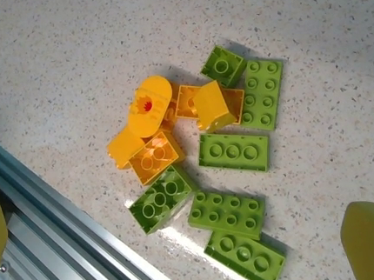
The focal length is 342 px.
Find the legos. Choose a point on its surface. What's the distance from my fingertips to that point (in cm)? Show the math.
Where the fingertips would meet: pixel (172, 219), depth: about 9.3 cm
Legos: pixel (233, 151), depth: about 31.3 cm
Ahead = object depth - fingertip depth = 31.3 - 9.3 = 22.0 cm
Right of the fingertips: about 5.9 cm
Down from the fingertips: about 1.9 cm
Total distance = sqrt(ahead^2 + right^2 + down^2) = sqrt(22.0^2 + 5.9^2 + 1.9^2) = 22.9 cm
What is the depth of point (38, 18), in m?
0.472
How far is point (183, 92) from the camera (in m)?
0.333
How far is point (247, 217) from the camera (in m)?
0.290
